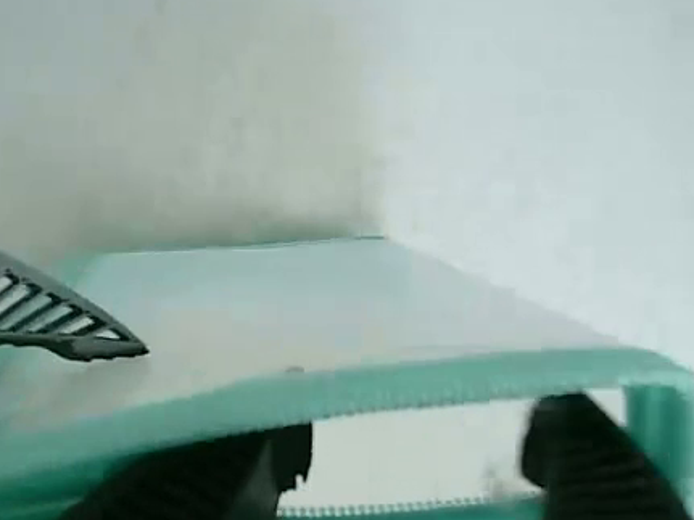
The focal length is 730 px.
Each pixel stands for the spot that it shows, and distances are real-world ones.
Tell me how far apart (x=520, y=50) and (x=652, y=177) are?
88 millimetres

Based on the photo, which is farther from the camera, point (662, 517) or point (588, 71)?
point (588, 71)

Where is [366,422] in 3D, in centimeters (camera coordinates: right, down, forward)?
(0.8, 6.9, 31.1)

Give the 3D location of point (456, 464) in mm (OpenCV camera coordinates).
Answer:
(48, 90, 326)

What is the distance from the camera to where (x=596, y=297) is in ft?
1.141

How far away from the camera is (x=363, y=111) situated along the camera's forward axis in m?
0.316

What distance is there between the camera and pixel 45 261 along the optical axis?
27.6cm

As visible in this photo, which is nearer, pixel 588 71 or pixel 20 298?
pixel 20 298

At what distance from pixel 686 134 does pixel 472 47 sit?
0.115 metres

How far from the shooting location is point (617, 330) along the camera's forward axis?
35.0cm

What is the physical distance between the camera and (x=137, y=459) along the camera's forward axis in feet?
0.338

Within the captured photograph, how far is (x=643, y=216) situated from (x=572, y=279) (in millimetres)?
47

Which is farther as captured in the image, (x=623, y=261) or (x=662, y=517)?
(x=623, y=261)

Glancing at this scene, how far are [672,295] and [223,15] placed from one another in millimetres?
244

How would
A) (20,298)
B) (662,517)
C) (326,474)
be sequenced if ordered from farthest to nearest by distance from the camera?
1. (326,474)
2. (20,298)
3. (662,517)

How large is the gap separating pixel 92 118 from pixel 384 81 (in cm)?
12.4

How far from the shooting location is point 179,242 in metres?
0.294

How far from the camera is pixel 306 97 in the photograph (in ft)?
1.015

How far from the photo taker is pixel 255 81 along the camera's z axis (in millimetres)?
304

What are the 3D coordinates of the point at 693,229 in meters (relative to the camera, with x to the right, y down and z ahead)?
(0.165, -0.015, 0.362)

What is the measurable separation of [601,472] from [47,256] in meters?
0.232

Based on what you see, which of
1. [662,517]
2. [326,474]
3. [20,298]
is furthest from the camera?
[326,474]

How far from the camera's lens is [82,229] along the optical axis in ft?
0.925
